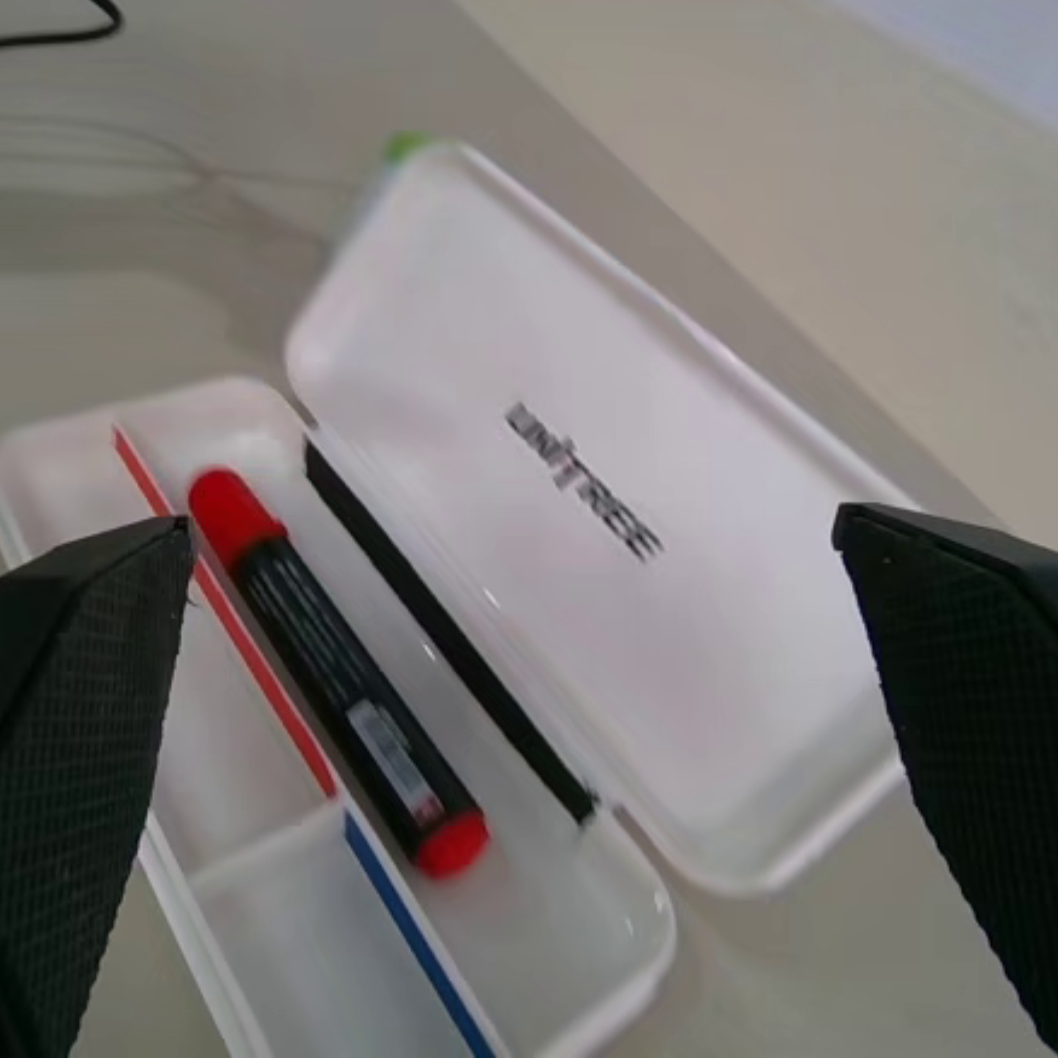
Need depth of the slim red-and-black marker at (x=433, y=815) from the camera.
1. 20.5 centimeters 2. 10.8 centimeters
1

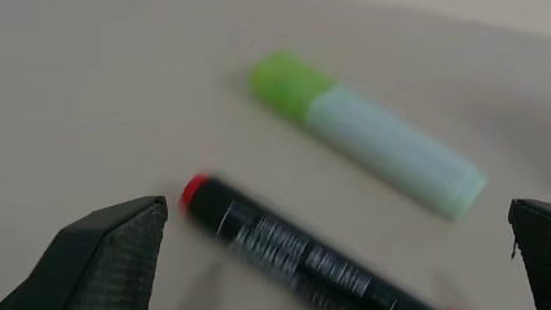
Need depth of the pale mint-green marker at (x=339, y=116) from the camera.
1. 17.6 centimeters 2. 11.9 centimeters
1

